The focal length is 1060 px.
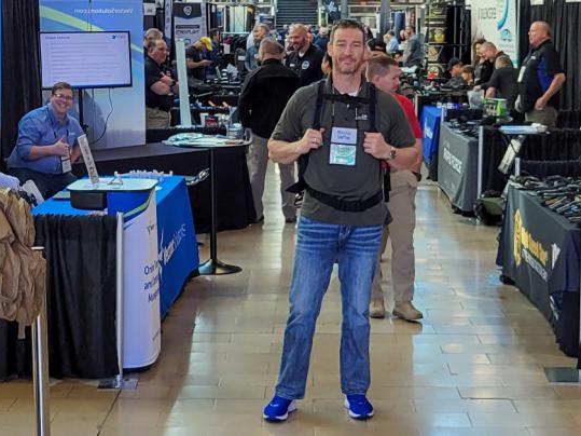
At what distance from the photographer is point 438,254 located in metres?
7.79

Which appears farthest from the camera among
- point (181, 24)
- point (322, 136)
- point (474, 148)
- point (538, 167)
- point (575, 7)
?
point (181, 24)

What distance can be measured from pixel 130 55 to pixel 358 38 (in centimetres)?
426

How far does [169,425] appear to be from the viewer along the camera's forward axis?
14.5 ft

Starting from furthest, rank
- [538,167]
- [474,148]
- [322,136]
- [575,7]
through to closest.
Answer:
[575,7]
[474,148]
[538,167]
[322,136]

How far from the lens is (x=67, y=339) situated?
4952 mm

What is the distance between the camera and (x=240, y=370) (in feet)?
16.9

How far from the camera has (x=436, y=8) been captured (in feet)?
63.0

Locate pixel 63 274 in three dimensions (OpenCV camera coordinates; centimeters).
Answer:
(-104, 26, 491)

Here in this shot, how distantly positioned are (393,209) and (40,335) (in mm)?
2636

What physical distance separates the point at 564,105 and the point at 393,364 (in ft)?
26.7

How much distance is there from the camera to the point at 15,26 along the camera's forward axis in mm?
7425

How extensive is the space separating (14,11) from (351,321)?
4.19 m

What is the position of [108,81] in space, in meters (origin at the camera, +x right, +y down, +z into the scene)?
(-1.33, -0.99, 7.77)

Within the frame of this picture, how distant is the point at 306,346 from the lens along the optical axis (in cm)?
429

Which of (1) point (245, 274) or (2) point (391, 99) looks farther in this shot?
(1) point (245, 274)

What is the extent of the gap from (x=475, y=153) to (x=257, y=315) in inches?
134

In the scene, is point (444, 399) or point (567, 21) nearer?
point (444, 399)

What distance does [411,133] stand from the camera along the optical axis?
422 cm

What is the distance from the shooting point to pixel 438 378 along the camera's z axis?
5.02 m

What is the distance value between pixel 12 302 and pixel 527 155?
6.21 meters

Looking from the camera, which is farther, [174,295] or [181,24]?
[181,24]

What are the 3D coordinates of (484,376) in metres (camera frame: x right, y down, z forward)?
(0.93, 0.76, 5.05)
